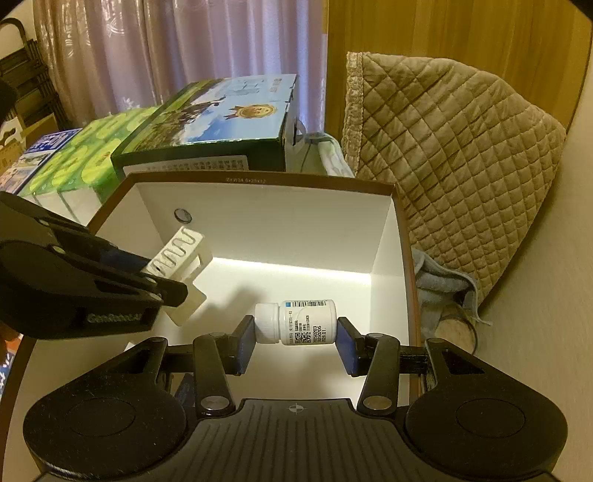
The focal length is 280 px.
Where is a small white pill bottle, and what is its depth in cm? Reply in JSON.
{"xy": [305, 322], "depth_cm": 12.8}
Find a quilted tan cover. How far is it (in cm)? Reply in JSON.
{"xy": [472, 156], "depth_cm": 36.3}
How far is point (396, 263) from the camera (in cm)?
18.4
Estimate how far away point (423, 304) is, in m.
0.520
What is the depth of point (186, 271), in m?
0.193
